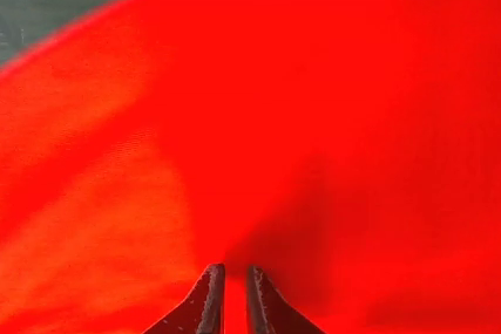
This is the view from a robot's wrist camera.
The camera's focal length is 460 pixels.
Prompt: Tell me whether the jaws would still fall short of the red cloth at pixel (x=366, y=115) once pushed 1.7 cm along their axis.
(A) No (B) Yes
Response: B

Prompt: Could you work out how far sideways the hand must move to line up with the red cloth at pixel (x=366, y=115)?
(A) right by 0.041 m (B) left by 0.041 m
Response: A

